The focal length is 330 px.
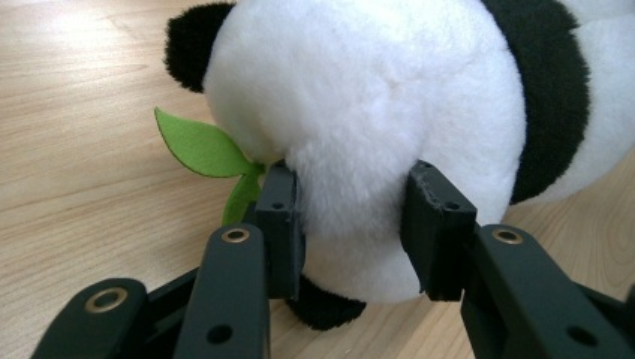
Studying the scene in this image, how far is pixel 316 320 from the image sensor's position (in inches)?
5.05

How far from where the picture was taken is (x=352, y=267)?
4.59 inches

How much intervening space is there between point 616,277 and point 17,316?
0.340 meters

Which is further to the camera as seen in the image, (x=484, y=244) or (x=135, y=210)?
(x=135, y=210)

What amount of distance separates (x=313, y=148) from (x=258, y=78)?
1.15 inches

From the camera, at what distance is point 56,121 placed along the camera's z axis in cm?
14.7

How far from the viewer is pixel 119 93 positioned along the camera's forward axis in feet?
0.556

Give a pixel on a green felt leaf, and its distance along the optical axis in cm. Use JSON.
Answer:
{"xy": [199, 145], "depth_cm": 10.3}

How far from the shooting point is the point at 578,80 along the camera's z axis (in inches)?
4.73

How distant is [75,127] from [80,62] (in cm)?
4.8

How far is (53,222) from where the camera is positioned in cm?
12.2

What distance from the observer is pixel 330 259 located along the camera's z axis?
0.116m

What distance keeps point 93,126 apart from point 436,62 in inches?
6.03

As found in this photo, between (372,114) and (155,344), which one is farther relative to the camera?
(372,114)

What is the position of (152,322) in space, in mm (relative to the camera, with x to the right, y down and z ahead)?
(-32, 28, 62)

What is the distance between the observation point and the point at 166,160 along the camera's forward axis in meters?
0.156

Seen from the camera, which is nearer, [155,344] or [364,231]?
[155,344]

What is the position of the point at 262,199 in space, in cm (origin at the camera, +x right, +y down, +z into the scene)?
(-1.3, 0.5, 8.0)
